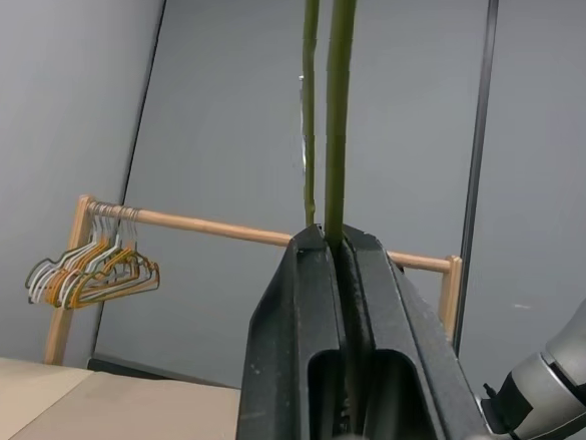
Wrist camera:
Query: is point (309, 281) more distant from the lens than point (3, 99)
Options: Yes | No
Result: No
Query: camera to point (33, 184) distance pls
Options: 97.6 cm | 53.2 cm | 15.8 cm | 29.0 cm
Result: 97.6 cm
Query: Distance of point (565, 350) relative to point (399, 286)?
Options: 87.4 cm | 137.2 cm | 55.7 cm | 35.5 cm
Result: 35.5 cm
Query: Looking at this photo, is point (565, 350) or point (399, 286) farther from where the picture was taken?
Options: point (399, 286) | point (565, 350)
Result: point (565, 350)
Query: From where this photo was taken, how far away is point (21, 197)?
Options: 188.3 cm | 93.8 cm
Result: 93.8 cm
